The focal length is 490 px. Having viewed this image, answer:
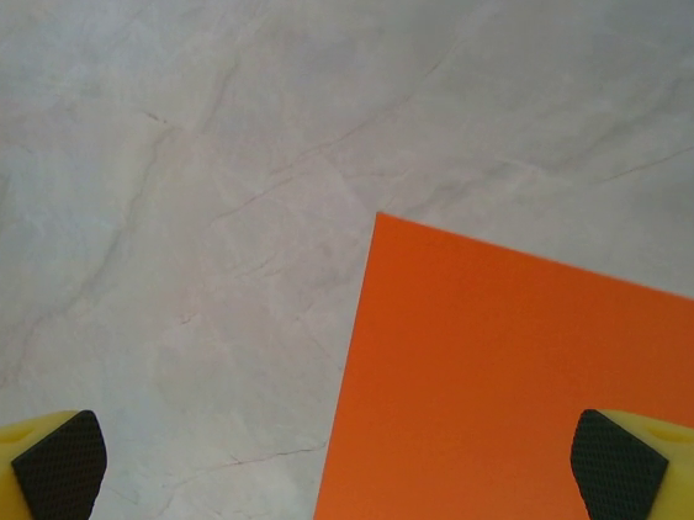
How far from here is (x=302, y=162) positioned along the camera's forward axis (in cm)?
21.1

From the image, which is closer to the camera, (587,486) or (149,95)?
(587,486)

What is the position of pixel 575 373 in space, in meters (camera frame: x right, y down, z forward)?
(0.074, 0.037, 0.160)

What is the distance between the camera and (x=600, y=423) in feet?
0.282

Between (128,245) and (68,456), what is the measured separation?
22.8cm

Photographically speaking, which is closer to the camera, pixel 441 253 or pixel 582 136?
pixel 582 136

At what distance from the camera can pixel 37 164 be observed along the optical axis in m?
0.343

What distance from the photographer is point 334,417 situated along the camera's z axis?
216mm

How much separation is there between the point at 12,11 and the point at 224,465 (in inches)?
13.89

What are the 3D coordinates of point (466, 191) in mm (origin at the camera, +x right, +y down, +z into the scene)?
(42, -24, 173)

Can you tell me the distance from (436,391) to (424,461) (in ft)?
0.100

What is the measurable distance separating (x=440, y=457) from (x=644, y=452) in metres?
0.124

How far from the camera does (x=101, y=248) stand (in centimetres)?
30.6

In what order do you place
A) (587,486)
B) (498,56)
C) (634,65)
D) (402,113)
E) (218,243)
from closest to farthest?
(587,486), (634,65), (498,56), (402,113), (218,243)

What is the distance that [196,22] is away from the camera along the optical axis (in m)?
0.238

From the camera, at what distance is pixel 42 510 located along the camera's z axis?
7.5 centimetres

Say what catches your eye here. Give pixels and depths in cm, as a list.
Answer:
- sheet (534, 399): 16.8 cm

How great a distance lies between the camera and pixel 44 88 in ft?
1.072
